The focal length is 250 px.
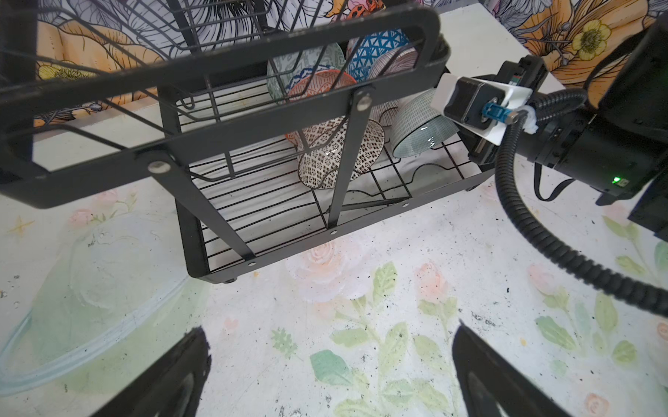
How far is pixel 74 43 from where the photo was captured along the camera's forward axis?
32.3 cm

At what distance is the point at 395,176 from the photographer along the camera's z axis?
365 millimetres

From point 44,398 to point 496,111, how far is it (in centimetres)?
50.6

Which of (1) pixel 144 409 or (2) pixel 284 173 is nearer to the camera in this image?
(1) pixel 144 409

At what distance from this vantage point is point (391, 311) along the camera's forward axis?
32.0 cm

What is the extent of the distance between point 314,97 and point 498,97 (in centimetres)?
16.9

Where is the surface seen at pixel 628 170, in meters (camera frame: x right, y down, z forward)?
(0.237, -0.029, 0.202)

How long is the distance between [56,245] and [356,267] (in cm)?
38.3

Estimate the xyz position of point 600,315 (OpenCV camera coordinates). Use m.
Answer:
(0.355, 0.133, 0.340)

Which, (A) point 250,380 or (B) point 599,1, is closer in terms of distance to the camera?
(A) point 250,380

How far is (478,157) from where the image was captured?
0.273 meters

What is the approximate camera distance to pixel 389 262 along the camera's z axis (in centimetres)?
34.1

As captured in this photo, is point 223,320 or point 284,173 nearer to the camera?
point 223,320

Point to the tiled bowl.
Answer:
[331, 156]

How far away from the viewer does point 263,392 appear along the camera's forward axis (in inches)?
11.05

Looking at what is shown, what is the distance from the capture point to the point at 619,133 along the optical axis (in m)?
0.202

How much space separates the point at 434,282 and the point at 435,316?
3.9 centimetres

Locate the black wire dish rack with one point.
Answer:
[215, 83]

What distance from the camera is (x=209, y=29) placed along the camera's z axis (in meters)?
0.385
